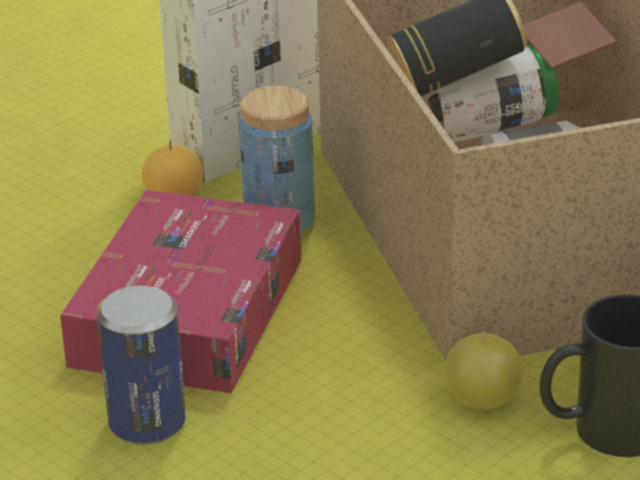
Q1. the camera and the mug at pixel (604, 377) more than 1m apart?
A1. yes

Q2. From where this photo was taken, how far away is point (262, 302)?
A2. 1.75m

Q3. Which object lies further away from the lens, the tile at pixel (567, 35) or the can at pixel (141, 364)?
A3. the tile

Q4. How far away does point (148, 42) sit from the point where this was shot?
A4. 2.25m

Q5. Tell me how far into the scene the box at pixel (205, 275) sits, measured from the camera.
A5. 1.74m

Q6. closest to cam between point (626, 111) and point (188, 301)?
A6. point (188, 301)

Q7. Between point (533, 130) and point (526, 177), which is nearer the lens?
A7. point (526, 177)

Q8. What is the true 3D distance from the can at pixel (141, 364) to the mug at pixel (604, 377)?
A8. 0.38m

